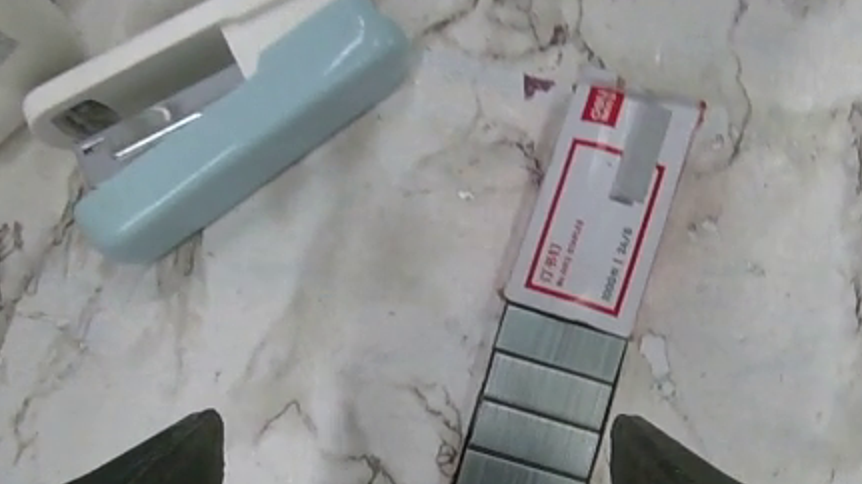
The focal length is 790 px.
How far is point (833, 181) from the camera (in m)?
0.227
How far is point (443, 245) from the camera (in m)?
0.232
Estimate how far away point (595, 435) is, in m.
0.211
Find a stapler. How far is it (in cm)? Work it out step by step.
Position in the image: (179, 121)
Endpoints: (84, 179), (390, 22)
Apparent span = sqrt((390 - 84)^2 + (179 - 22)^2) = 344 px
Real span: about 9.5 cm
Depth = focal length * real span / apparent span = 790 * 9.5 / 344 = 21.8 cm
